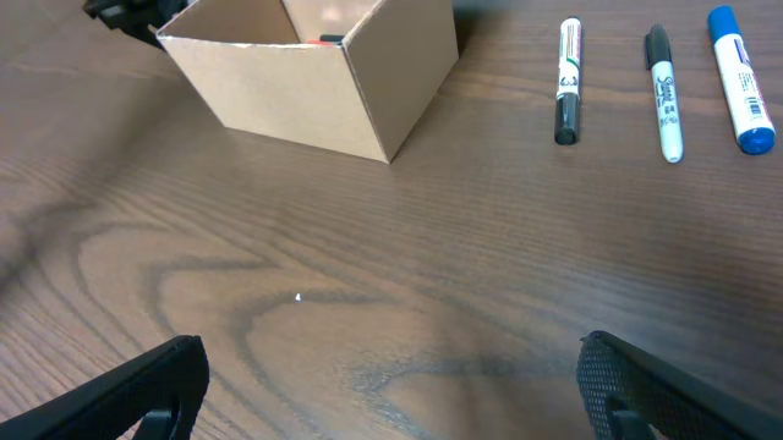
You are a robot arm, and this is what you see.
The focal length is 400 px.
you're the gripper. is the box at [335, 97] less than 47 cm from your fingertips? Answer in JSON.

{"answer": true}

